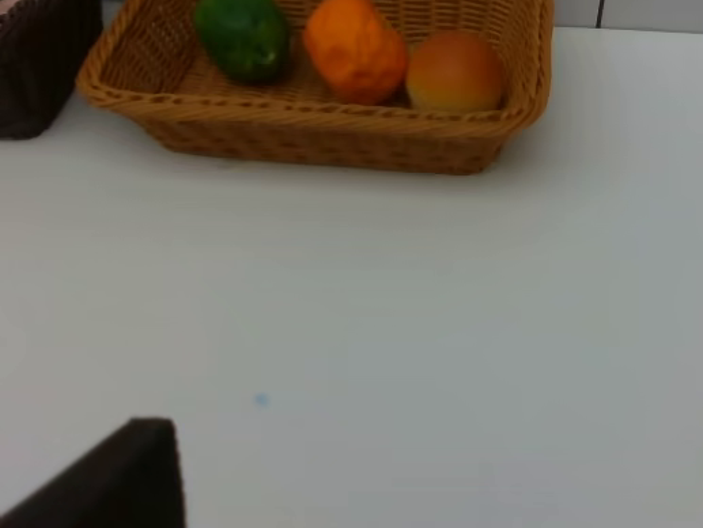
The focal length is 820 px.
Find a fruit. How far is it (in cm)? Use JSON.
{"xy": [242, 29], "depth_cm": 53.3}
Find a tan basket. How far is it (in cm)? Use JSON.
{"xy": [313, 138], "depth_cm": 48.2}
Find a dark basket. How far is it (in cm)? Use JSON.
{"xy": [48, 46], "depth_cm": 51.6}
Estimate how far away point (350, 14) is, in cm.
50.7
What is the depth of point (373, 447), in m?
0.375
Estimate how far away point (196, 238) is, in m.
0.469
